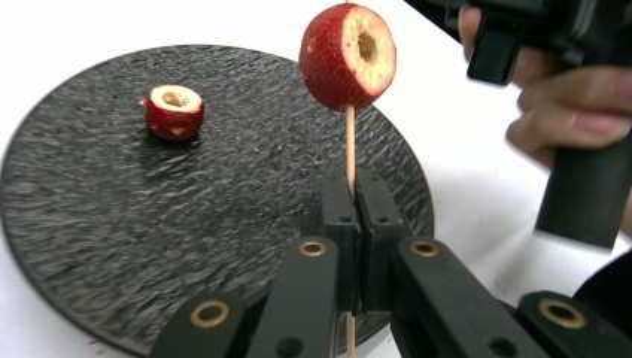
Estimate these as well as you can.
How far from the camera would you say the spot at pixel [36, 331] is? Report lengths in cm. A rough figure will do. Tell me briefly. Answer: About 12 cm from the camera.
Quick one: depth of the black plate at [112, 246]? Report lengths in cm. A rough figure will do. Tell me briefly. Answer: About 13 cm from the camera.
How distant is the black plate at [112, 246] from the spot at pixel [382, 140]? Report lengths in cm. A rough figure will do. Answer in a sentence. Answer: The distance is about 16 cm.
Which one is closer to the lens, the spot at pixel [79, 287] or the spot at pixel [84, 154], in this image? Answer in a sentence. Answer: It's the spot at pixel [79, 287].
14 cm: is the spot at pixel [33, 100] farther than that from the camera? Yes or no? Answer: Yes
